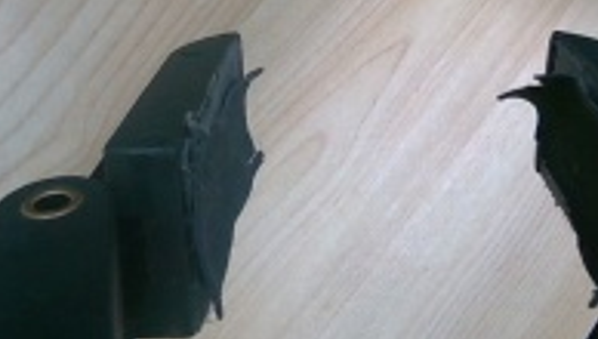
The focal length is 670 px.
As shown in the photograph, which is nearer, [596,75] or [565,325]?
[596,75]

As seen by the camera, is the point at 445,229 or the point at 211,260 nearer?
the point at 211,260

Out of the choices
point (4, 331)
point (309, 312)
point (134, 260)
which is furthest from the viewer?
point (309, 312)

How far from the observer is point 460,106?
24.7cm

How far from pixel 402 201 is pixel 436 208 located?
0.044ft

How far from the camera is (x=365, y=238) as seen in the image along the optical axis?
9.37 inches

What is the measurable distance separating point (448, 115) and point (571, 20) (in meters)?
0.069

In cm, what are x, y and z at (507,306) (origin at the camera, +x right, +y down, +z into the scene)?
(7.7, 5.0, 24.7)

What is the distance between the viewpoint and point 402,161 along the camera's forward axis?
0.794 feet

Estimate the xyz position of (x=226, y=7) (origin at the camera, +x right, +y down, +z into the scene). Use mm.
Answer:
(-25, -57, 233)

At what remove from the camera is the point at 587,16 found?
0.853 feet

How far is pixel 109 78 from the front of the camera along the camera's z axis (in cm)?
22.4

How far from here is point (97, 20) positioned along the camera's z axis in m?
0.225

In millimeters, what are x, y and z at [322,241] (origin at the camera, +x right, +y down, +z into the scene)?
(9, 24, 235)

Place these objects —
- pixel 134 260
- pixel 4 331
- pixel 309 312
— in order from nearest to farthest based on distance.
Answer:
pixel 4 331 → pixel 134 260 → pixel 309 312

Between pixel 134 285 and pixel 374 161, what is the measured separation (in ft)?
0.532

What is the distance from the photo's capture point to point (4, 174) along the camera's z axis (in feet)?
0.713

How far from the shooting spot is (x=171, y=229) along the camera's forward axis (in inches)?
3.26

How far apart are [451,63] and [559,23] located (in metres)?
0.051

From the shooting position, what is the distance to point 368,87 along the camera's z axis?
24.1cm

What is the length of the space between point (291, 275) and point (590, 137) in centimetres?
15.3

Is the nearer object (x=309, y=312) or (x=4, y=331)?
(x=4, y=331)

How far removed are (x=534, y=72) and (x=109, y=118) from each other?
0.159 meters
